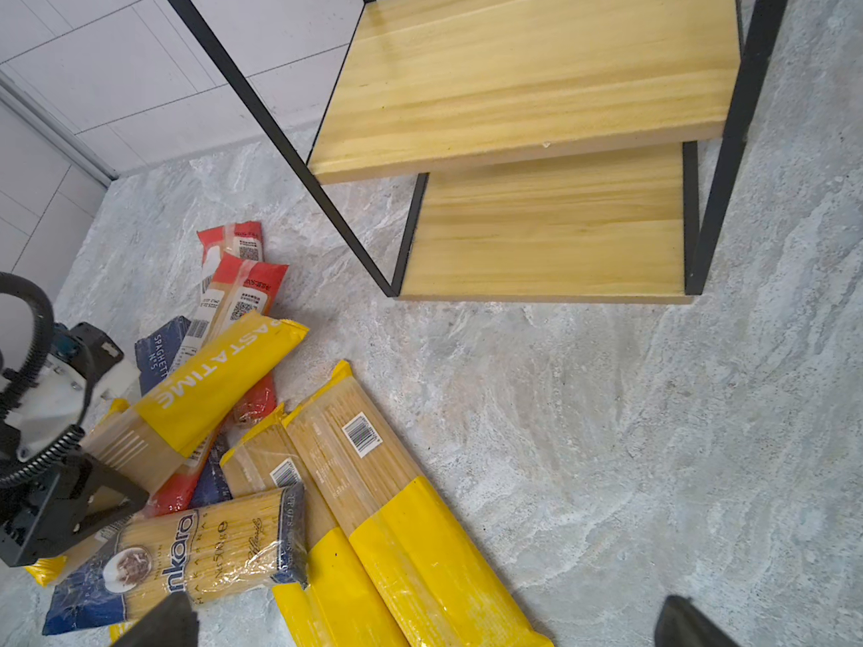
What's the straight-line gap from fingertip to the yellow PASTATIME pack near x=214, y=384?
43 centimeters
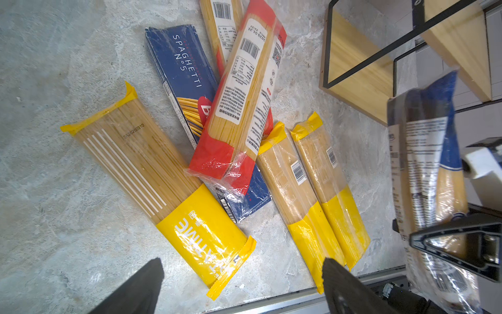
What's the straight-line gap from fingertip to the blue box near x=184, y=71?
23 centimeters
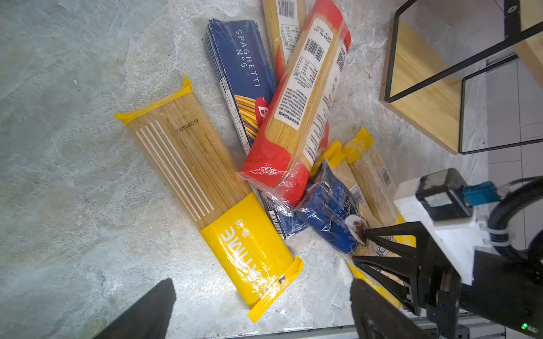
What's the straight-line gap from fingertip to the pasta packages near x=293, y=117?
18 centimeters
